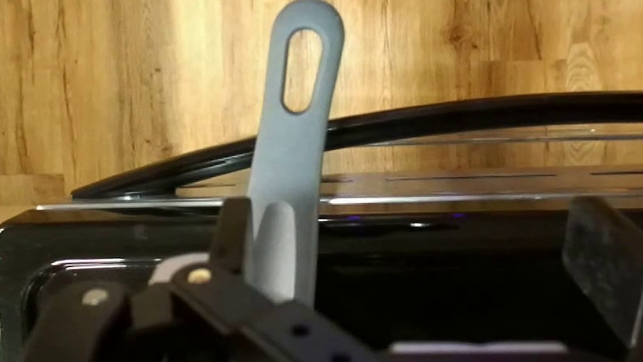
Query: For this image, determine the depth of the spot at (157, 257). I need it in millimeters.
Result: approx. 336 mm
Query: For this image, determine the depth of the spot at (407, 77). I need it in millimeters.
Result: approx. 1210 mm
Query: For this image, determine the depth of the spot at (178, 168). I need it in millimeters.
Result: approx. 411 mm
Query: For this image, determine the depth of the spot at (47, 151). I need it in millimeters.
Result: approx. 1237 mm
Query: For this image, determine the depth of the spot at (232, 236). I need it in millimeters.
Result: approx. 133 mm
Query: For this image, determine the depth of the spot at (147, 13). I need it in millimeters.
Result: approx. 1200 mm
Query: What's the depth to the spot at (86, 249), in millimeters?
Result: approx. 335 mm
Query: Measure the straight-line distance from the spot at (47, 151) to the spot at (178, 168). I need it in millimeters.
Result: approx. 961 mm
